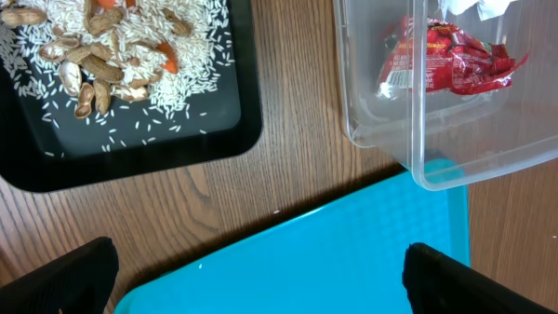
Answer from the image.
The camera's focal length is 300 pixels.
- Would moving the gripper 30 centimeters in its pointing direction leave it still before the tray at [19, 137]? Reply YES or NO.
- NO
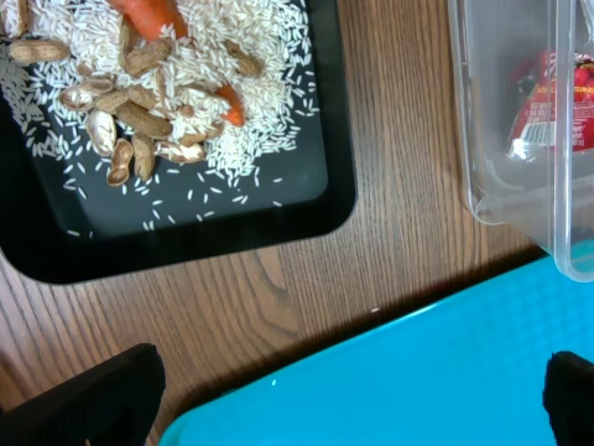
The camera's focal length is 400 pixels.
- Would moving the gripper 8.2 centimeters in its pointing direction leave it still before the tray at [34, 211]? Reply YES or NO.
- YES
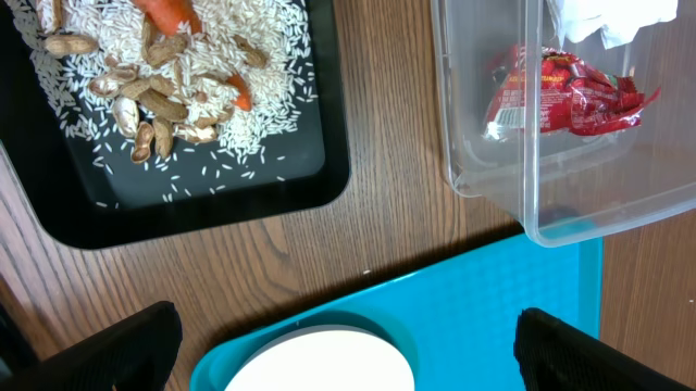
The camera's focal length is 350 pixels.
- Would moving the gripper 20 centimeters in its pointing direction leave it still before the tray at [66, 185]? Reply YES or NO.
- NO
